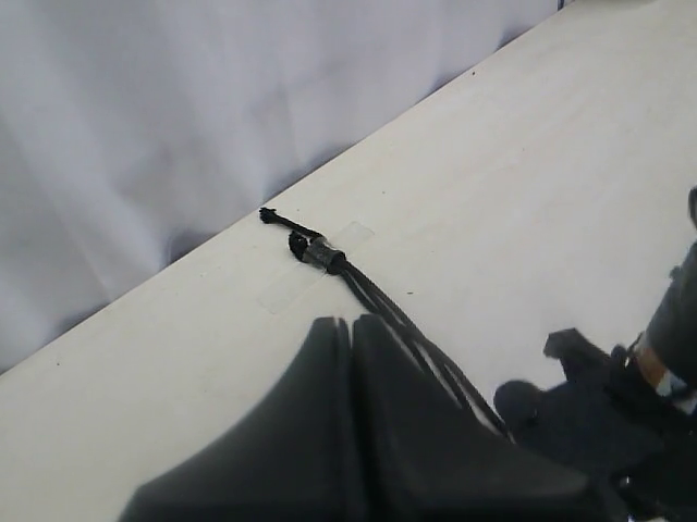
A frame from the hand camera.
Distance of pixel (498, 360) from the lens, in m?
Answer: 0.449 meters
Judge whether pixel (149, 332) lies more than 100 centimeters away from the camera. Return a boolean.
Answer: False
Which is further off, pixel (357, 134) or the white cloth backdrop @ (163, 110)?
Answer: Pixel (357, 134)
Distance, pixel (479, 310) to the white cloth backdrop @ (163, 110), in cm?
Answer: 33.3 centimeters
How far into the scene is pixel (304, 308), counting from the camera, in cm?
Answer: 50.8 centimeters
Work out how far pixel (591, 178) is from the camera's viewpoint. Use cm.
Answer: 59.6 centimeters
